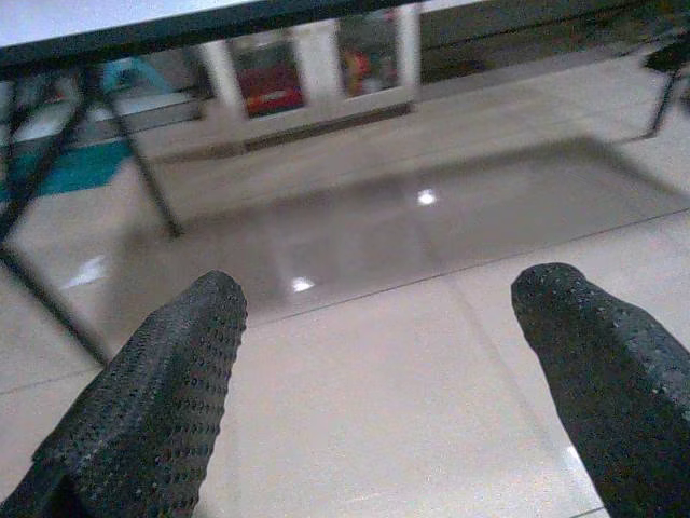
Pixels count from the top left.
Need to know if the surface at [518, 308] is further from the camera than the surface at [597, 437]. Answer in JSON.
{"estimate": true}

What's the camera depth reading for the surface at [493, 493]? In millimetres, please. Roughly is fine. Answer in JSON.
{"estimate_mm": 690}

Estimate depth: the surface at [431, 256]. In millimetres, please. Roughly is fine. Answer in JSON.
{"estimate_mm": 1052}

